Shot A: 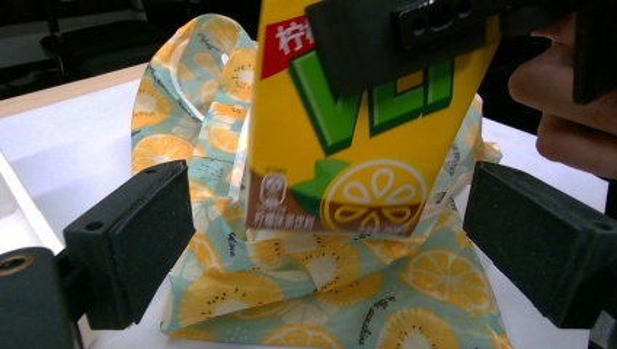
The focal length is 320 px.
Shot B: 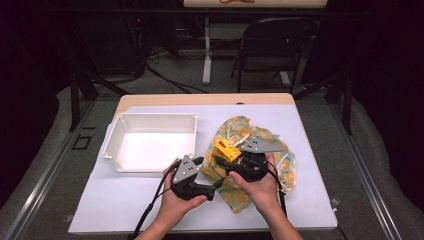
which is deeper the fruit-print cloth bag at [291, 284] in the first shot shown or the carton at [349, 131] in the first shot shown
the fruit-print cloth bag
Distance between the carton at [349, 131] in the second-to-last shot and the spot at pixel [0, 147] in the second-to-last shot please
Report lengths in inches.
~14 inches
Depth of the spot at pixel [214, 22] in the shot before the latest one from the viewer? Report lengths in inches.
~10 inches
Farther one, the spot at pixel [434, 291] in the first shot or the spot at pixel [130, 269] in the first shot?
the spot at pixel [434, 291] in the first shot
